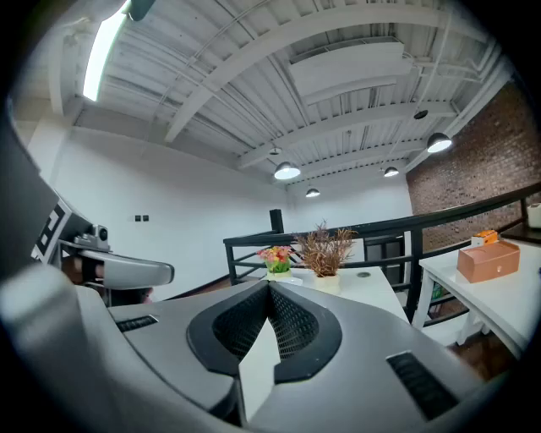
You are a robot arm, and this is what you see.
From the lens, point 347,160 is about 362.3 cm away.
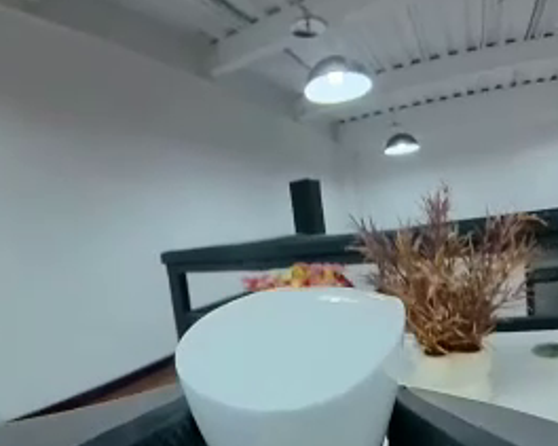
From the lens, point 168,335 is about 287.6 cm away.
